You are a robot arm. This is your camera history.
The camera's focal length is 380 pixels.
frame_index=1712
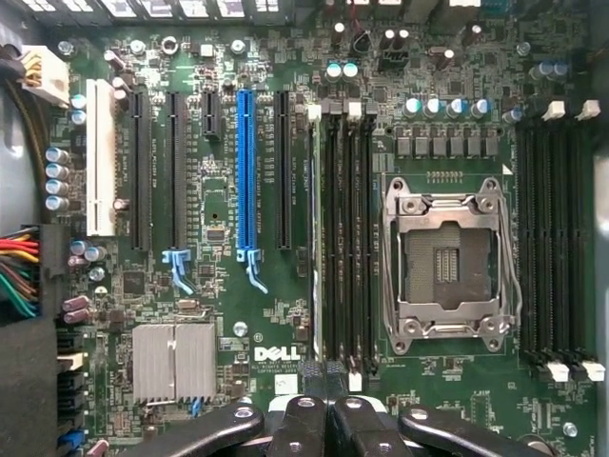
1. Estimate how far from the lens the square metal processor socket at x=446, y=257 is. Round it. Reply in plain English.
Looking through the camera, the square metal processor socket at x=446, y=257 is about 22cm away.
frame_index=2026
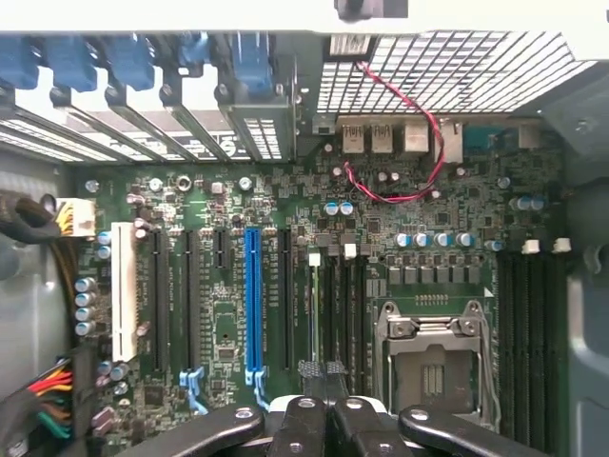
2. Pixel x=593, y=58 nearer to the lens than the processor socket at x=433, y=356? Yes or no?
Yes
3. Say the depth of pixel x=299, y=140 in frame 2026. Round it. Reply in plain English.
The distance between the lens and pixel x=299, y=140 in frame 2026 is 24cm.
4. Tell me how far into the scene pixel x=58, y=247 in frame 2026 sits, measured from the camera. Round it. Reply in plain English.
The range from the camera to pixel x=58, y=247 in frame 2026 is 23cm.
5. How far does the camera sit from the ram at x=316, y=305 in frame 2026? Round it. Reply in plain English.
From the lens, the ram at x=316, y=305 in frame 2026 is about 23cm away.
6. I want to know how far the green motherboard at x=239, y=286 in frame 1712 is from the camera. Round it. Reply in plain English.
Judging by eye, the green motherboard at x=239, y=286 in frame 1712 is 22cm from the camera.
